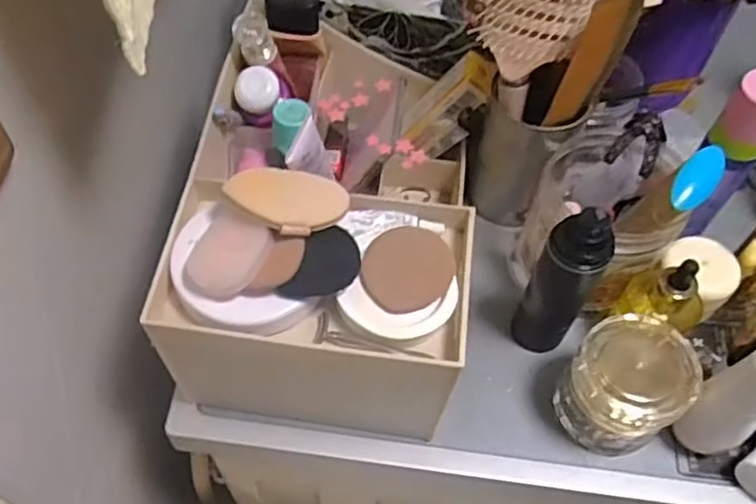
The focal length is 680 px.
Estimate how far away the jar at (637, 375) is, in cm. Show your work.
Endpoints: (669, 325), (589, 451)
True size ≈ 9.9 cm
Size in pixels = √((669 - 589)² + (451 - 325)²) = 149 px
Depth = focal length × true size / size in pixels = 680 × 9.9 / 149 = 45.2 cm
